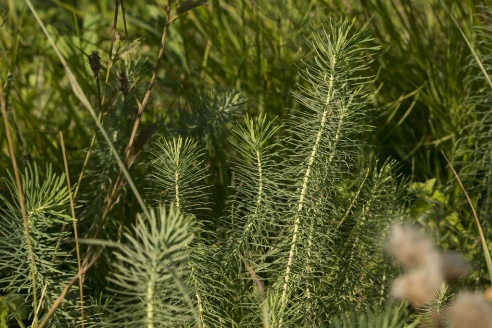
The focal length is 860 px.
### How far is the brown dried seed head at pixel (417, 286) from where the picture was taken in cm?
around 36.1cm

